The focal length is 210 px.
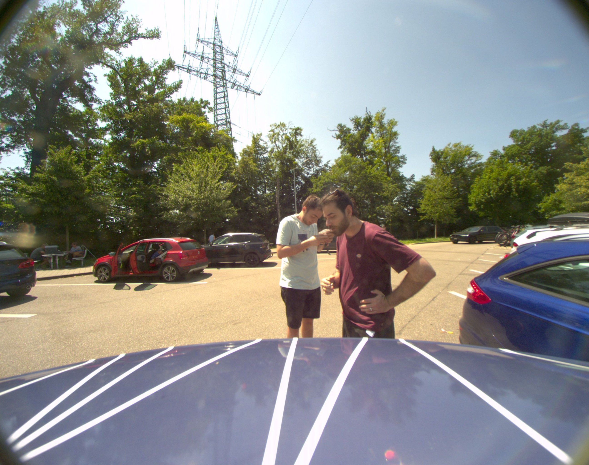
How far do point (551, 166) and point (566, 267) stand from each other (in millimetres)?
69300

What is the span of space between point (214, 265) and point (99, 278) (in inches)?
152

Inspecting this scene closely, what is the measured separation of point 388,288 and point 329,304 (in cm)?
32

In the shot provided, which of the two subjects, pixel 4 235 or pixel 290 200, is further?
pixel 290 200

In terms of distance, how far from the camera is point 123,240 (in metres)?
19.1

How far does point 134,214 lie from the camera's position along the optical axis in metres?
20.6

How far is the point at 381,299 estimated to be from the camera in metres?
1.15

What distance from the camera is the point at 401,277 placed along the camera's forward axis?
100 centimetres

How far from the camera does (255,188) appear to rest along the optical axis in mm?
26352

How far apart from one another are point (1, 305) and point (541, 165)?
248 ft

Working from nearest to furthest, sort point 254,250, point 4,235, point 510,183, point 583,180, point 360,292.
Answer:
point 360,292, point 254,250, point 583,180, point 4,235, point 510,183

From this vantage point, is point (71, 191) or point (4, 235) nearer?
point (71, 191)

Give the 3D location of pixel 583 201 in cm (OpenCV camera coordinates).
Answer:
(1961, -230, 1410)

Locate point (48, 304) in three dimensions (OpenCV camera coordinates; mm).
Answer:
(-6471, 1830, 5427)

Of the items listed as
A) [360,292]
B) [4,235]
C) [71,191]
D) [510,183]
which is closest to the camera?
[360,292]

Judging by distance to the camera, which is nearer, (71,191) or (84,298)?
(84,298)

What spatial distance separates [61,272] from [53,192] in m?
4.78

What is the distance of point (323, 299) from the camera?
3.89 feet

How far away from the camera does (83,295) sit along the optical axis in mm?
6195

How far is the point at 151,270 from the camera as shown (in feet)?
23.6

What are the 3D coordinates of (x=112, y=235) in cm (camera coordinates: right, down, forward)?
(-1657, 7, 1872)

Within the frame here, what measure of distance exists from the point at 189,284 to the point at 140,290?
138 cm

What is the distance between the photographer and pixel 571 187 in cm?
1465
